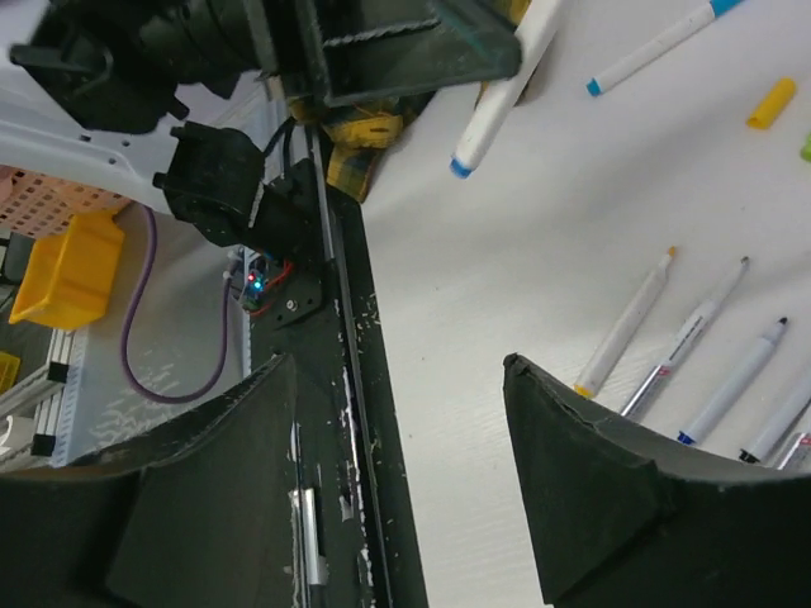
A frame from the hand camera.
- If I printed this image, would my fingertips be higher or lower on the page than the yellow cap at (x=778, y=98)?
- lower
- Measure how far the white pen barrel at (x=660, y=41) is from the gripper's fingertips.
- ~35.7 cm
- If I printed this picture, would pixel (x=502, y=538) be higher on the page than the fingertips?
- no
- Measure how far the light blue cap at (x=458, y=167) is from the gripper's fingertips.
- ~10.0 cm
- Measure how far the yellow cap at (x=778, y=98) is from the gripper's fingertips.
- ~31.3 cm
